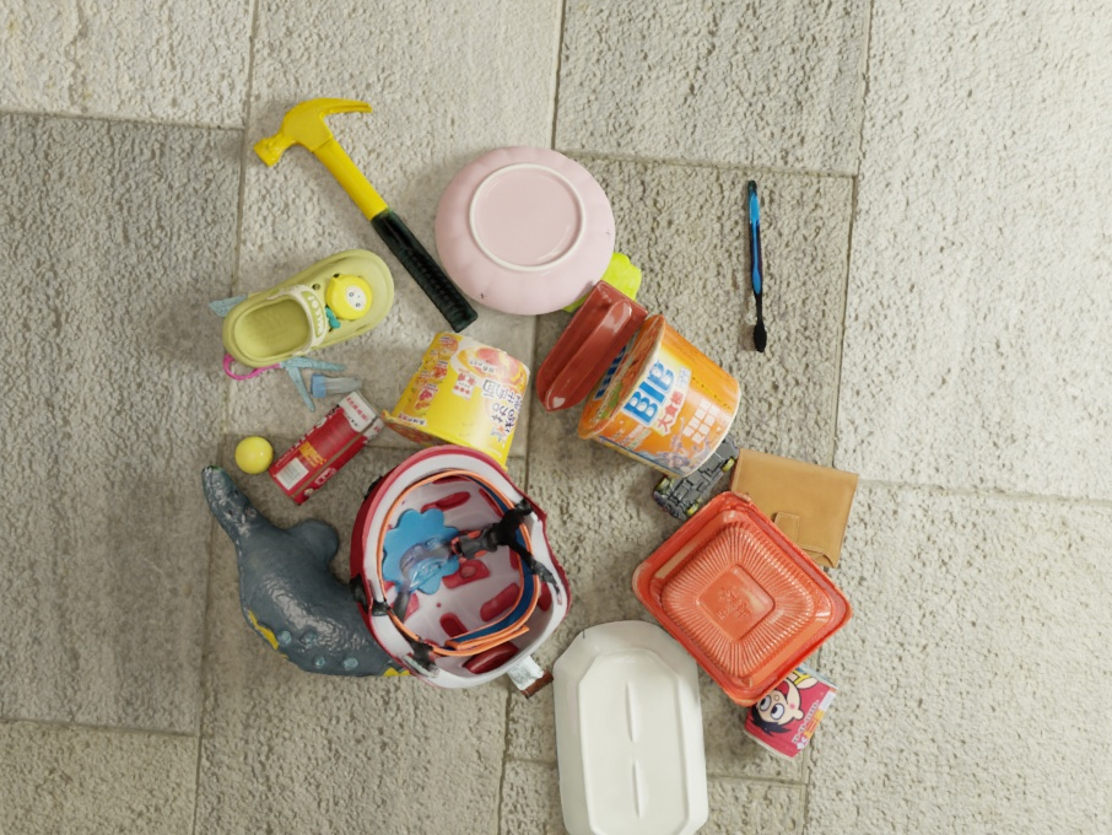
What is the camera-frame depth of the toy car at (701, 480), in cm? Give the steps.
Opposite edges: (660, 506), (733, 440)
True size parallel to the image plane ≈ 10.6 cm
Size in pixels = √((733 − 660)² + (506 − 440)²) = 98 px
Focal length ≈ 1130 px
Distance from the camera = focal length × true size / size in pixels = 1130 × 10.6 / 98 = 122.2 cm
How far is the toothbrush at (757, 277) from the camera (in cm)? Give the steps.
Opposite edges: (753, 181), (760, 353)
True size parallel to the image plane ≈ 18.7 cm
Size in pixels = √((760 − 753)² + (353 − 181)²) = 172 px
Distance from the camera = focal length × true size / size in pixels = 1130 × 18.7 / 172 = 122.9 cm
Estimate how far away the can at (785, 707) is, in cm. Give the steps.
Opposite edges: (814, 672), (768, 750)
True size parallel to the image plane ≈ 9.6 cm
Size in pixels = √((814 − 768)² + (750 − 672)²) = 91 px
Distance from the camera = focal length × true size / size in pixels = 1130 × 9.6 / 91 = 119.2 cm
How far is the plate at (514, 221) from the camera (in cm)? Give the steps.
Opposite edges: (434, 230), (615, 230)
True size parallel to the image plane ≈ 19.1 cm
Size in pixels = 615 − 434 = 181 px
Distance from the camera = focal length × true size / size in pixels = 1130 × 19.1 / 181 = 119.2 cm
